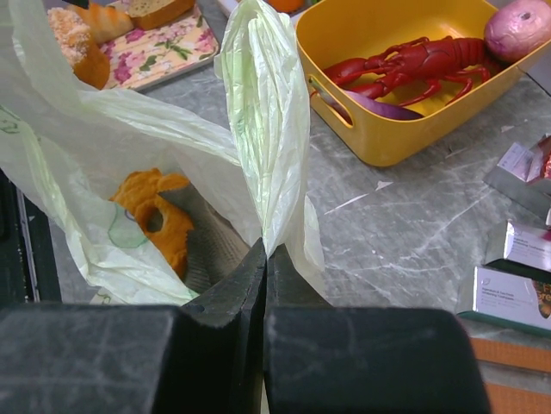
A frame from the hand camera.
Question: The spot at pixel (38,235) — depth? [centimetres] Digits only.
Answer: 43.9

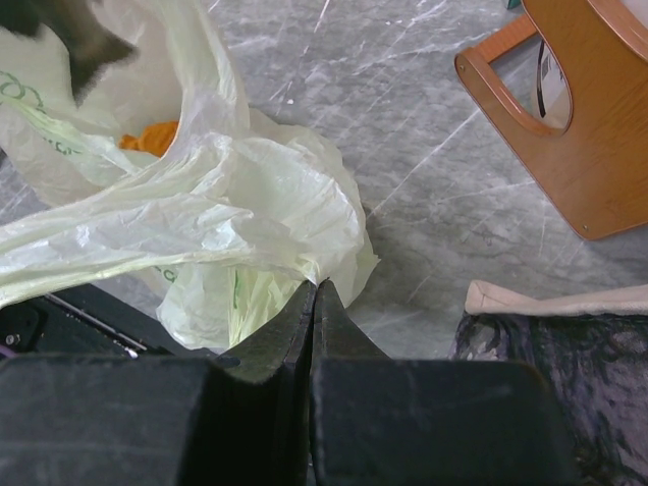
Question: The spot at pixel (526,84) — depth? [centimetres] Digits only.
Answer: 34.7

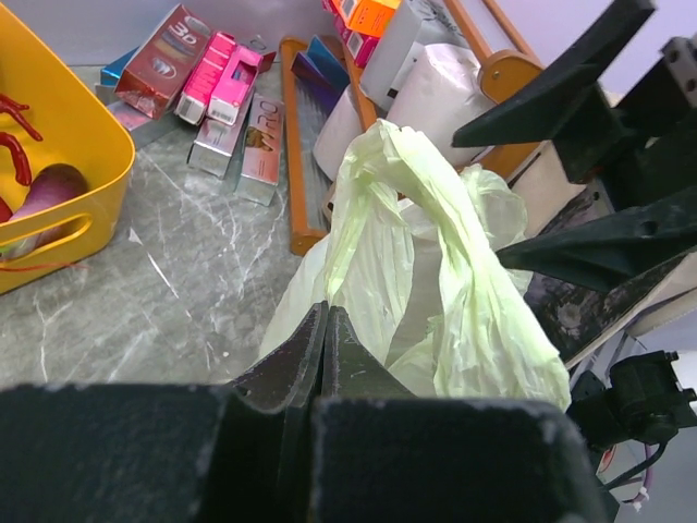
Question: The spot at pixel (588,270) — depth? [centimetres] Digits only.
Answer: 25.1

